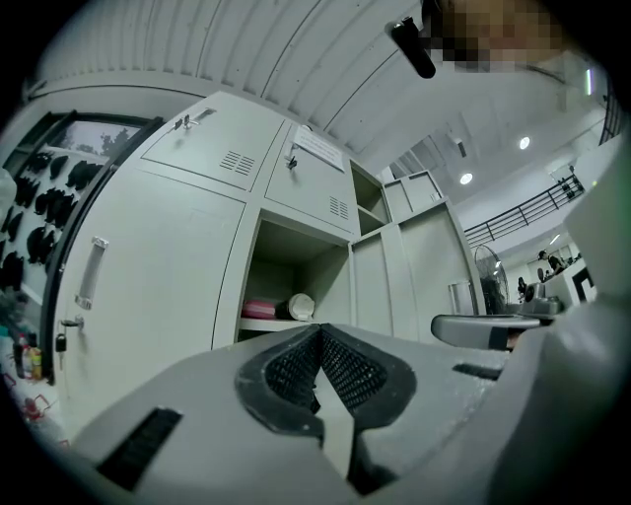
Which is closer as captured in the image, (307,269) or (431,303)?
(431,303)

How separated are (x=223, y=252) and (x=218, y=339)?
13.3cm

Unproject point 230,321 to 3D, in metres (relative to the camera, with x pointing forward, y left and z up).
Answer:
(0.192, 0.128, -0.104)

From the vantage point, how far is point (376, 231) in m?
0.337

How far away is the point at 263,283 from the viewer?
62.2cm

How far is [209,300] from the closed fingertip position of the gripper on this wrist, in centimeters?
18.2

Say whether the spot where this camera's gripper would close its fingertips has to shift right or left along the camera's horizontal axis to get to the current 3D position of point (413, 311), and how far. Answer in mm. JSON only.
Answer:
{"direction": "right", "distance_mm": 161}

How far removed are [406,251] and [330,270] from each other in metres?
0.244

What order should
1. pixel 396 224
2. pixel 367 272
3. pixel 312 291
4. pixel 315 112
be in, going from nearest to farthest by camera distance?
pixel 396 224, pixel 367 272, pixel 312 291, pixel 315 112

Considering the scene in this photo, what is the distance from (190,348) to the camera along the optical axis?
14.7 cm

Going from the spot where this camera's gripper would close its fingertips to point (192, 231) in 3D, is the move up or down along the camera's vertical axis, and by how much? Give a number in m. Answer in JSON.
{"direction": "up", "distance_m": 0.086}

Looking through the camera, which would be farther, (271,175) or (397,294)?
(271,175)

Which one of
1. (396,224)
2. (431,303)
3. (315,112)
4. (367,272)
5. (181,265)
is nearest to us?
(181,265)

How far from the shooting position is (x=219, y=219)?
0.231 m

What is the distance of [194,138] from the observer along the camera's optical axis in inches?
9.42

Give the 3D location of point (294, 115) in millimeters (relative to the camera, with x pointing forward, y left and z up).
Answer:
(1183, 221, 1367)

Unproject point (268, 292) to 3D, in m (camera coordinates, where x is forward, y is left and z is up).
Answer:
(0.620, 0.207, -0.179)

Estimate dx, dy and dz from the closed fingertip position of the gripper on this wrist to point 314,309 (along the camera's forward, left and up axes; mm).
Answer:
(383, 16, -146)

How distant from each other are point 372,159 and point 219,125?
5.066 ft

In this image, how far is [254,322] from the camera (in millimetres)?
254

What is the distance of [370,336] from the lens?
8.4 centimetres

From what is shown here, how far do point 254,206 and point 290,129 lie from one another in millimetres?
389

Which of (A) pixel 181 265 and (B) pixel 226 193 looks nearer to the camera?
(A) pixel 181 265

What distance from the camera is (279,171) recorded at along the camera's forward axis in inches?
13.66

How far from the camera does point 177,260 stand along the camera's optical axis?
0.175 m

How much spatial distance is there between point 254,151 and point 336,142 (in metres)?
1.515

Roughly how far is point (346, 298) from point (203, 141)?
0.528m
